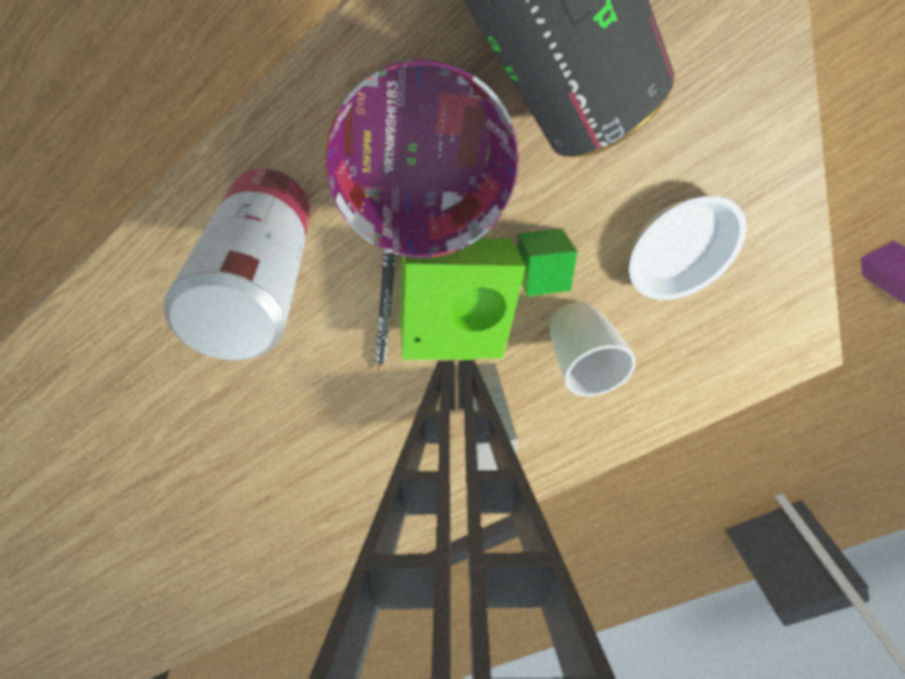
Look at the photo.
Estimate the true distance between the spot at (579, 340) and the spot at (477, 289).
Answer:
0.094 m
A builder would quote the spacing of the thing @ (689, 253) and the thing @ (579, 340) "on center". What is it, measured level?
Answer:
0.109 m
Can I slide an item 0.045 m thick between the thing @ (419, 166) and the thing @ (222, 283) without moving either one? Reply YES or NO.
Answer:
NO
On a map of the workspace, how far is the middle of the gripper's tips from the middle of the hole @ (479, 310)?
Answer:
0.108 m
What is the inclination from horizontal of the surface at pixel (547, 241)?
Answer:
90 degrees
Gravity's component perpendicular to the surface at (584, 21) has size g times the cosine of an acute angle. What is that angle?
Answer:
2 degrees
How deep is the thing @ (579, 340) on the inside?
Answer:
0.064 m
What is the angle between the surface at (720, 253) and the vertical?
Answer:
30 degrees
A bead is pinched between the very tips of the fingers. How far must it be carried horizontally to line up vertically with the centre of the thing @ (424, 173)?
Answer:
0.012 m
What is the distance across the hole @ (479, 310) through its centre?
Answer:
0.043 m
